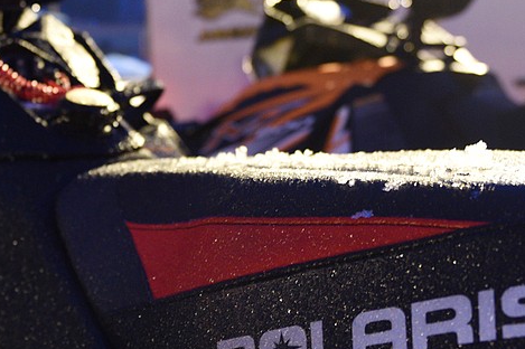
What's the range from the camera to the spot at x=209, y=275? Answer: about 812 mm
Quick check: how far is the polaris logo located at x=404, y=329 from the red triangle decal located at x=262, y=243? Answer: about 120 mm
Can you tell if the spot at x=49, y=175 is closer to the camera than the polaris logo? Answer yes or no. Answer: no
What distance is the red triangle decal from the camera at? Answer: about 790 mm
Estimate how far from the lens the spot at x=40, y=228 is. Answer: about 959 mm
I want to know how far the spot at x=146, y=339 is from the camera. Answer: about 850 mm
